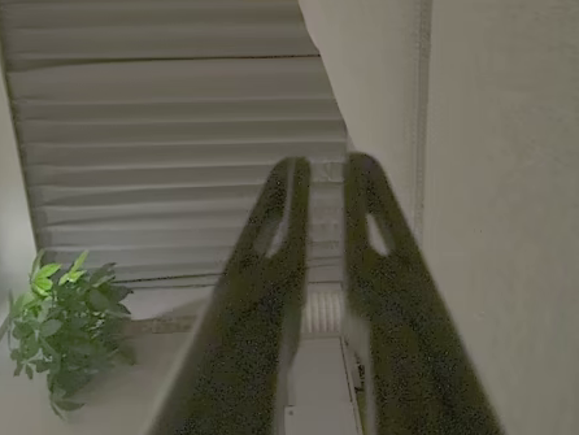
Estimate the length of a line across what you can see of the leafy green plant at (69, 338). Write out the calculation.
True size: about 78.2 cm
Opposite edges: (66, 264), (72, 411)
Size in pixels = sqrt((72 - 66)^2 + (411 - 264)^2) = 147 px
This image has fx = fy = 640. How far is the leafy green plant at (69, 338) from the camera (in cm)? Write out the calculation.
Distance from the camera = focal length * true size / size in pixels = 640 * 78.2 / 147 = 340.5 cm
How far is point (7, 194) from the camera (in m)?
4.007
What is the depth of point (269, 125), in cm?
408.7
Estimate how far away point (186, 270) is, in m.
4.380
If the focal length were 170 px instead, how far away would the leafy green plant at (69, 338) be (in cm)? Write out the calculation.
Distance from the camera = focal length * true size / size in pixels = 170 * 78.2 / 147 = 90.4 cm
